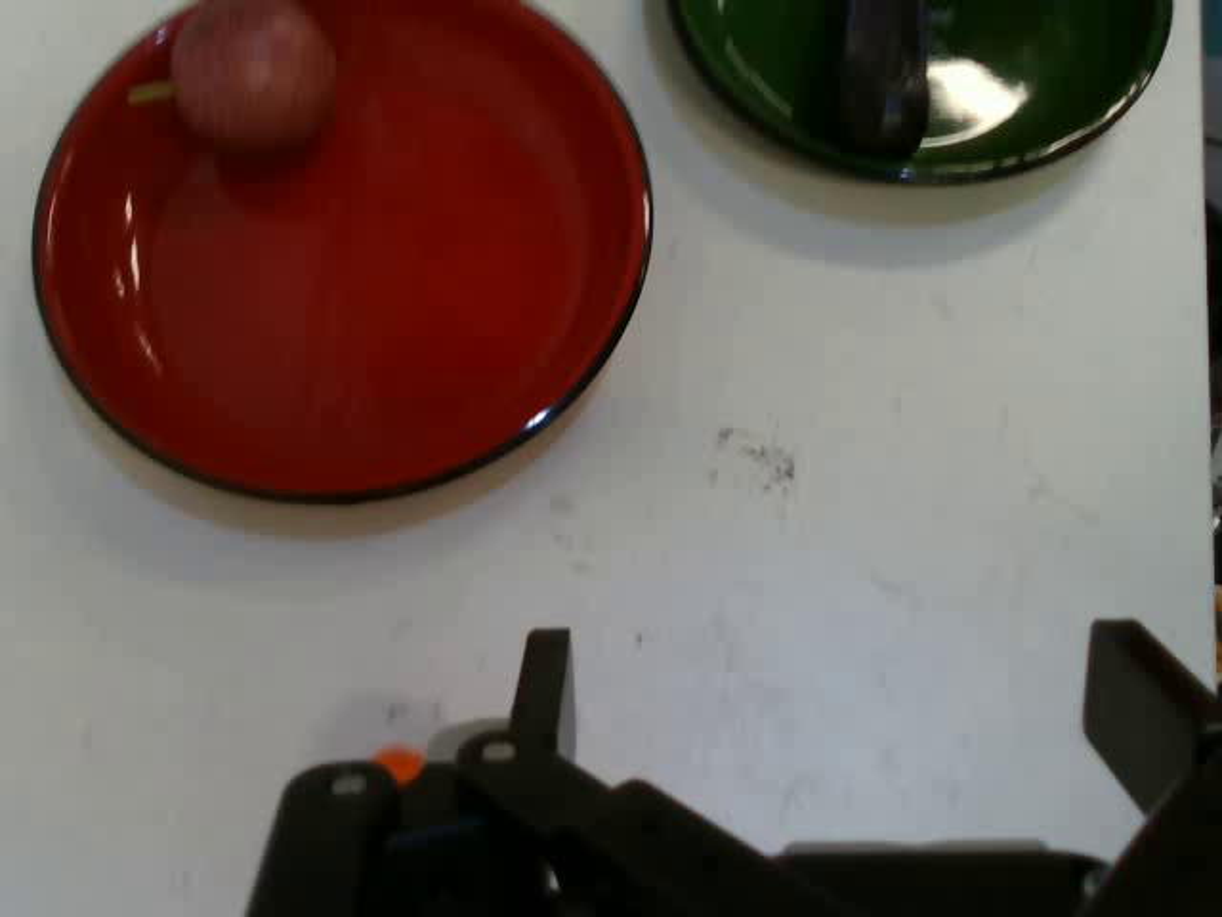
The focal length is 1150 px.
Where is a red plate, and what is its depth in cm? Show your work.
Pixel: (346, 323)
Edge pixels: (35, 251), (648, 251)
Apparent size = 648 - 35 = 613 px
Real size ~ 24.4 cm
Distance = focal length * real size / apparent size = 1150 * 24.4 / 613 = 45.8 cm
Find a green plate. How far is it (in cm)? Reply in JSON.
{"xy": [1033, 77], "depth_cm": 53.2}
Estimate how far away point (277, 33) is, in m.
0.47
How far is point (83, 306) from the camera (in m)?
0.47
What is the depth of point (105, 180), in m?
0.49
